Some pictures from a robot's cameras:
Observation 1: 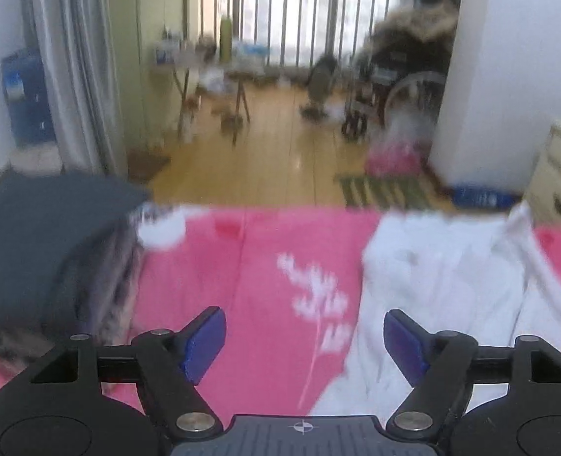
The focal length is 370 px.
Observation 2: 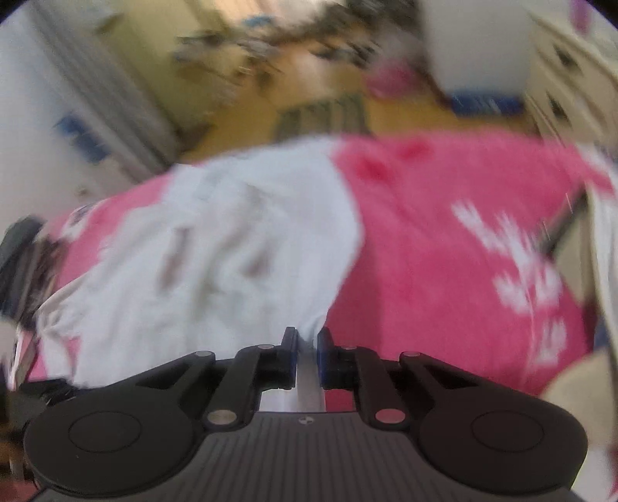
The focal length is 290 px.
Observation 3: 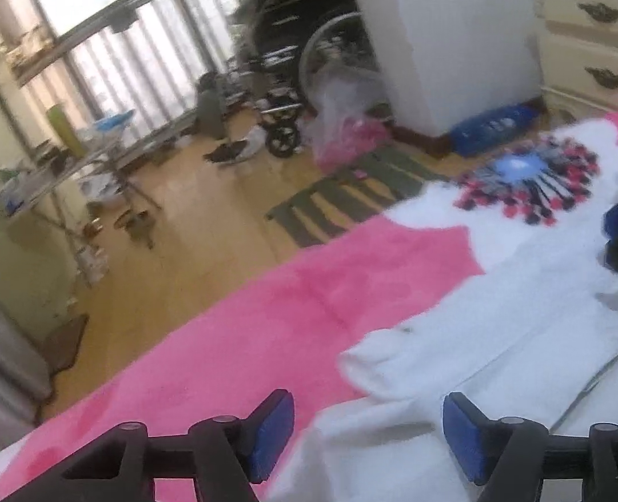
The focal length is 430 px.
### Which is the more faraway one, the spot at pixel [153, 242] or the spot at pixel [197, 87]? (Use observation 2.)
I think the spot at pixel [197, 87].

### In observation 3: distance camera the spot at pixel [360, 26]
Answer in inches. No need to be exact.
55 inches, roughly.

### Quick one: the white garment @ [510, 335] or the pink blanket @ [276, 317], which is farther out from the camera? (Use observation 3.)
The more distant is the pink blanket.

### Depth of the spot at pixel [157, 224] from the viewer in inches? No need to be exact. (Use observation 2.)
15 inches, roughly.

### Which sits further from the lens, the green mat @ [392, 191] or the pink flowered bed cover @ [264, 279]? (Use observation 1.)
Probably the green mat.

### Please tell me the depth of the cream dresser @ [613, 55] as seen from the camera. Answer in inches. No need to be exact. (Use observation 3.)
Around 31 inches.

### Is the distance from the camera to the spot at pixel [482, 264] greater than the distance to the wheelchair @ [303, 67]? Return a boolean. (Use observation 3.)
false

